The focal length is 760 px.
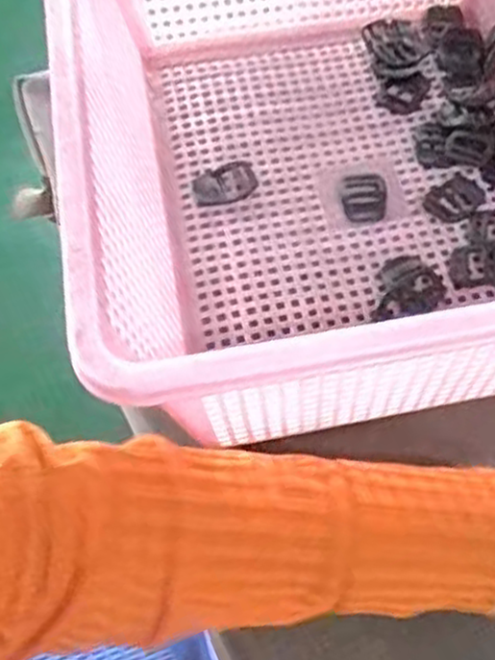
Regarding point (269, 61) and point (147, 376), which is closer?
point (147, 376)

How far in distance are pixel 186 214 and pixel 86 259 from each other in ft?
0.64

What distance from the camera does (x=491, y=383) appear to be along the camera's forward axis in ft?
1.28

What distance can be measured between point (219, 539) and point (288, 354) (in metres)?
0.08

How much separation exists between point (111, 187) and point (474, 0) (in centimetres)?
35.0

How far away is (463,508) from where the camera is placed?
0.31 meters

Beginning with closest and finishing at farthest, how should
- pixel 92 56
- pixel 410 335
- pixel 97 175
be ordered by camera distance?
1. pixel 410 335
2. pixel 97 175
3. pixel 92 56

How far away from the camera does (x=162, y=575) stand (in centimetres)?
28.9

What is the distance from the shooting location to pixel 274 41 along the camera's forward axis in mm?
600

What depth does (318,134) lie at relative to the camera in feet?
1.76

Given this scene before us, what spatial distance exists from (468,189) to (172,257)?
0.19 meters

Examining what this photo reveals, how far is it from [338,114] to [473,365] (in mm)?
242

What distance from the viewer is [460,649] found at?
33.1cm

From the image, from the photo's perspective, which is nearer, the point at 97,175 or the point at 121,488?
the point at 121,488

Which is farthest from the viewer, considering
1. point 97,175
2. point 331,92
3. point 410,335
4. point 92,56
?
point 331,92

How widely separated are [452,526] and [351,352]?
0.09 m

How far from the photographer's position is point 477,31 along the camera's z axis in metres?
0.57

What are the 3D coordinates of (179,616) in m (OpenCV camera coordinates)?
(-0.027, 0.115, 0.301)

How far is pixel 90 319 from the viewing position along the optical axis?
0.30 m

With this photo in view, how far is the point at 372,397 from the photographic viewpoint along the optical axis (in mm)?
388

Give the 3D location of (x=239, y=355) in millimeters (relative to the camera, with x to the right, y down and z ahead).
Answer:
(-2, 10, 280)

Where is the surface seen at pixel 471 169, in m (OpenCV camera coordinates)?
(0.147, -0.104, 0.495)
